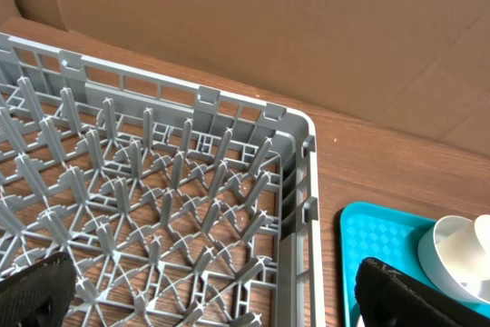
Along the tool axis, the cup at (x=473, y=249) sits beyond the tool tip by 8.4 inches.
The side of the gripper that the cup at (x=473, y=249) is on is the right.
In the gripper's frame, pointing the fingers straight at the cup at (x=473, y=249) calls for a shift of 12.8 inches right and 7.3 inches down.
